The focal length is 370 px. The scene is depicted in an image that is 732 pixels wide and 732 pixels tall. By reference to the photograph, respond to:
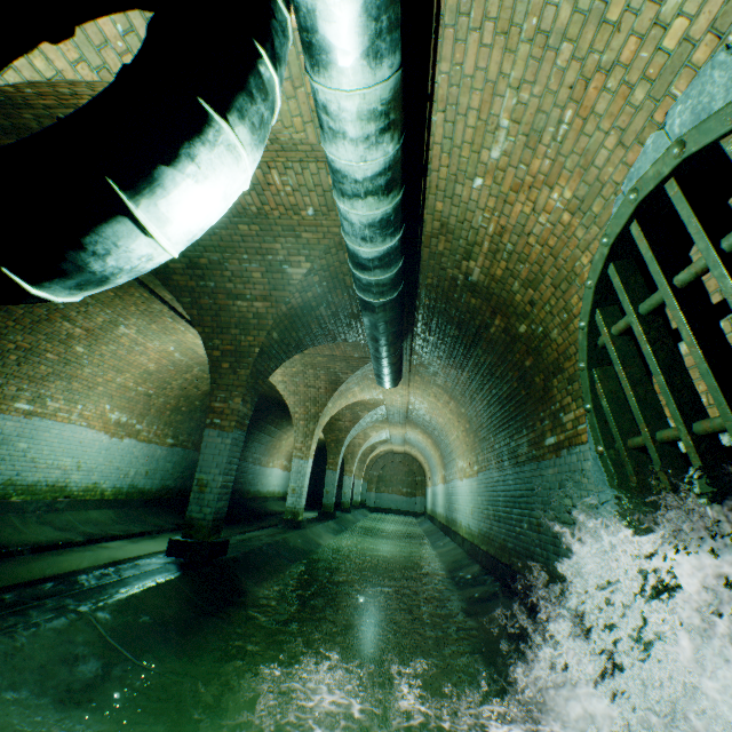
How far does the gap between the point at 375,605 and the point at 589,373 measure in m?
4.91

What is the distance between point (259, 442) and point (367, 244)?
56.7ft

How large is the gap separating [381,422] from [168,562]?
12870mm

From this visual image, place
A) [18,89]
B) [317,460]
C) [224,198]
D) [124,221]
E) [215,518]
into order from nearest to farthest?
[124,221]
[224,198]
[18,89]
[215,518]
[317,460]

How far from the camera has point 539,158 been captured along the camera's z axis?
3.08m

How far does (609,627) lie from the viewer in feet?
10.5

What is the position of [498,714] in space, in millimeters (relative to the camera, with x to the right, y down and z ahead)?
(1005, 2650, 2785)

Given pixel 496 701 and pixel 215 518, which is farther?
pixel 215 518

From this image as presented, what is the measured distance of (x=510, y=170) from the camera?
3.36m

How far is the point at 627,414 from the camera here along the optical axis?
8.46 ft

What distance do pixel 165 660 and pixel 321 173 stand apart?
15.6 ft

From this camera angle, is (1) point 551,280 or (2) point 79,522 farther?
(2) point 79,522

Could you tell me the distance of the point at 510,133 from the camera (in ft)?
10.1

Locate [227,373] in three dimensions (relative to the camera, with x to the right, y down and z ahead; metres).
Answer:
(-2.26, 0.12, 5.96)

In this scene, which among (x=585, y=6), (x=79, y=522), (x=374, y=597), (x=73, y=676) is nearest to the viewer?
(x=585, y=6)

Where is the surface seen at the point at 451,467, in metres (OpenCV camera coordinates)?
(3.24, 3.85, 13.91)

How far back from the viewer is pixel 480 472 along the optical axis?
28.8ft

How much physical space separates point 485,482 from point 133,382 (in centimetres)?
939

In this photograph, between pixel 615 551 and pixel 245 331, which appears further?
pixel 245 331

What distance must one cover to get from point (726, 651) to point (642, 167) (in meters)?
2.71

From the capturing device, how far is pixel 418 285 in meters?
5.89

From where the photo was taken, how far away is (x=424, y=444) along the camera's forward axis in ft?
64.0

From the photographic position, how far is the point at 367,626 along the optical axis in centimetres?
474
